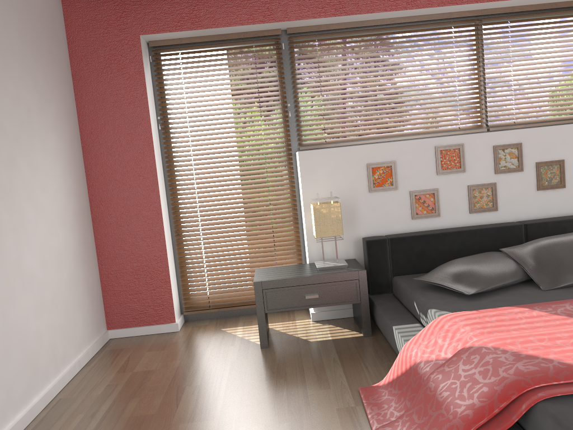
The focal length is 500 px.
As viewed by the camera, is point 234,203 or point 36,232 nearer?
point 36,232

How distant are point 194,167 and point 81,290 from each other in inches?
45.8

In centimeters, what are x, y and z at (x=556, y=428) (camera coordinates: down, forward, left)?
(61, 141, -77)

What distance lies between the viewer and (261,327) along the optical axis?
10.1 ft

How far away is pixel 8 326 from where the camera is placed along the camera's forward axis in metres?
2.33

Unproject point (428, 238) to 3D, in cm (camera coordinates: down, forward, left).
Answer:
(16, 331, -95)

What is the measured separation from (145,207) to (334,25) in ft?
6.21

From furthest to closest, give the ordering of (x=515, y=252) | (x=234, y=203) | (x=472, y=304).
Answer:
(x=234, y=203) > (x=515, y=252) > (x=472, y=304)

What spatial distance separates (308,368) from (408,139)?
6.29 ft

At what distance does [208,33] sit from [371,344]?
2393 mm

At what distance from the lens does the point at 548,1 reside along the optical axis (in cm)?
361

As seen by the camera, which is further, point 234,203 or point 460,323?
point 234,203

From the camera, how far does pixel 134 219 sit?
3.53 meters

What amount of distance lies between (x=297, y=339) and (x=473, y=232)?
4.50ft

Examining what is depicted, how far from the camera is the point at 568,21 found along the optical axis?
3.67 metres

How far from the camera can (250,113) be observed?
12.2 feet

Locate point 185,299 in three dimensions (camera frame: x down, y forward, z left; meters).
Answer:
(0.64, 3.78, 0.77)

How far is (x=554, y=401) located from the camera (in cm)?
152

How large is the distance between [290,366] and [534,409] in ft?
4.81

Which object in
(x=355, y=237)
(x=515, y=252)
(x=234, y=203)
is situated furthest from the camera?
(x=234, y=203)

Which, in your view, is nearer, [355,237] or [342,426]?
[342,426]

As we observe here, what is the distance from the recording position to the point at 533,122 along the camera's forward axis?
3.76 m

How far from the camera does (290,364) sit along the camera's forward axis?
279cm
